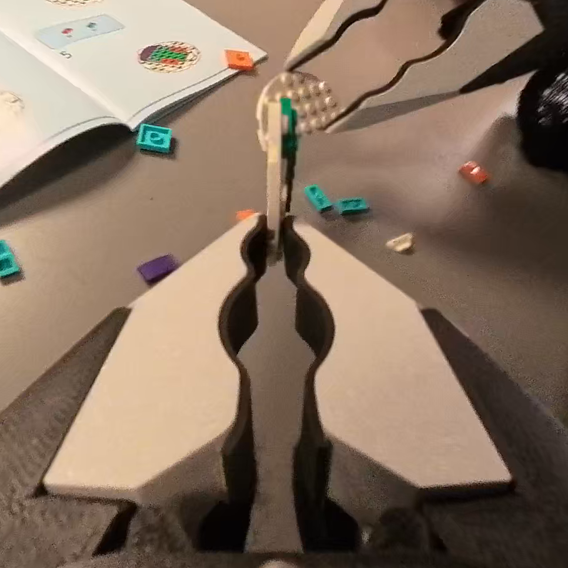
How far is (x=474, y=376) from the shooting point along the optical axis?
82 mm

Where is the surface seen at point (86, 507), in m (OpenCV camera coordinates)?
(-0.026, 0.029, 0.063)

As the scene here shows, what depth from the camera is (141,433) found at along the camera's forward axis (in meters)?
0.072

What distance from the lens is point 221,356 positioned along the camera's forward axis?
0.085m

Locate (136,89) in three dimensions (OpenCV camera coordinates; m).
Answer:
(-0.083, -0.109, 0.260)

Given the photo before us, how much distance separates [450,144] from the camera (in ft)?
1.041

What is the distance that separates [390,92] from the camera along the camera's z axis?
21.7 cm

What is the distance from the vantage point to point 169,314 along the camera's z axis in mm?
94

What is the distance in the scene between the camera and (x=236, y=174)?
25.1 centimetres

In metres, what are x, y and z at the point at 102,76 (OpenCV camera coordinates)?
(-0.101, -0.115, 0.258)

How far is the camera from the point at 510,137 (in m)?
0.346

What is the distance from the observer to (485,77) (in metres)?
0.211
